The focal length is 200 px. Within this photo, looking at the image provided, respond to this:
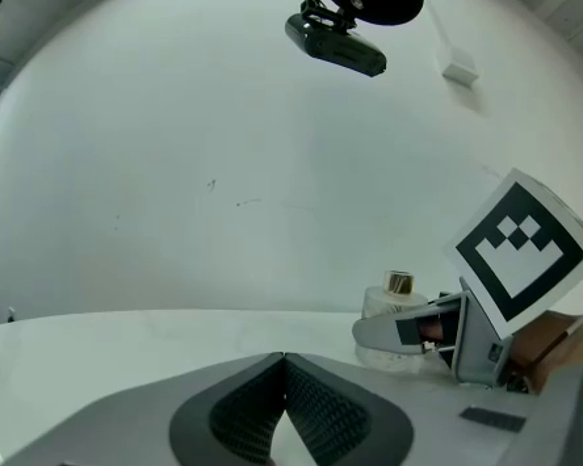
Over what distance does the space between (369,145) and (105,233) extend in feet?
1.981

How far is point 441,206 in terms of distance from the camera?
13.24 inches

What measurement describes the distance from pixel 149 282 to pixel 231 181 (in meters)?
0.279

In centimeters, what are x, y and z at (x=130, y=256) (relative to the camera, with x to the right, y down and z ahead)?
(-35.6, 4.4, 36.2)

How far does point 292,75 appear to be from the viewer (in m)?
0.352

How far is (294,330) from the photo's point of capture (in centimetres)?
26.6

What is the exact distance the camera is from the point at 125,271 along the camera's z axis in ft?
1.187

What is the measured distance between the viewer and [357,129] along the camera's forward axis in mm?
345

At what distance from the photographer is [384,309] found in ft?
0.554

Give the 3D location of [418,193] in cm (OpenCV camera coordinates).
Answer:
(23.7, -7.8, 33.9)

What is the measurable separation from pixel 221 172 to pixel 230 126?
0.309 feet

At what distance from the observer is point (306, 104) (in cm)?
35.0

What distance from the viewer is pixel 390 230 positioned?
0.340 metres

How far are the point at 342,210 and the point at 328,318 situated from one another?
0.187 m

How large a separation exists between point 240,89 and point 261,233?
297 millimetres

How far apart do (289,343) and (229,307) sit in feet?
0.534

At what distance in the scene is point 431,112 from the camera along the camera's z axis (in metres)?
0.340

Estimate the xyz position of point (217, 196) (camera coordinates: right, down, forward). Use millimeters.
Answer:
(-137, -70, 354)
